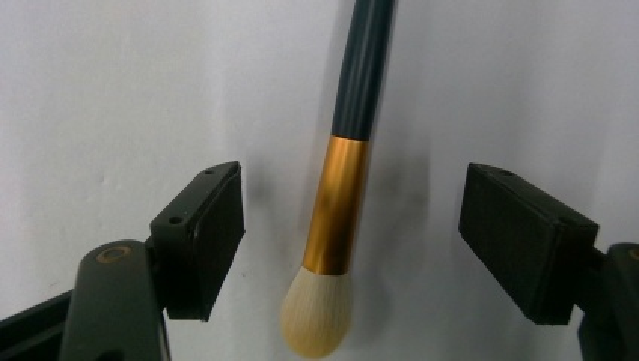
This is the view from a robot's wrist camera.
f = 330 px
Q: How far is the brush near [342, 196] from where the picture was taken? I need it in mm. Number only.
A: 106
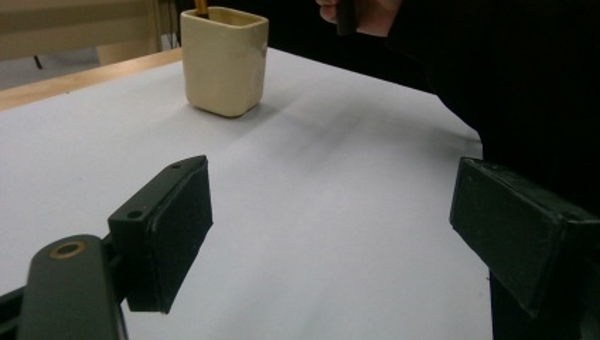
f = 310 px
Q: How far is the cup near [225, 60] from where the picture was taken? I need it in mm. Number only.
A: 342
